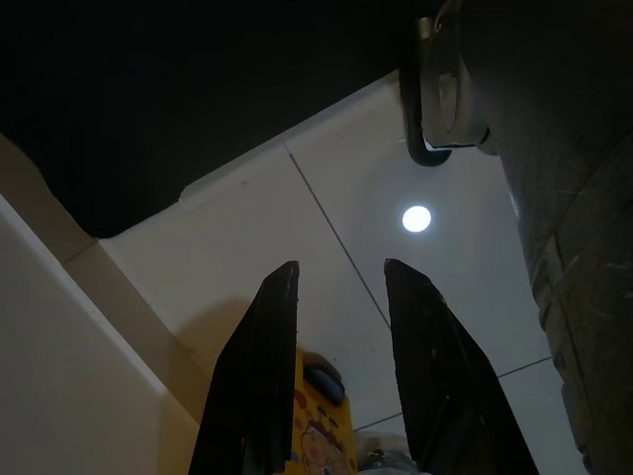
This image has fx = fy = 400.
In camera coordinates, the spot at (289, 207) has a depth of 60 cm.
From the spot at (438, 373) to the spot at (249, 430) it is 3 cm.
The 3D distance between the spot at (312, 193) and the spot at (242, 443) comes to 53 cm.
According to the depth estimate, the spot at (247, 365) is 7 cm from the camera.
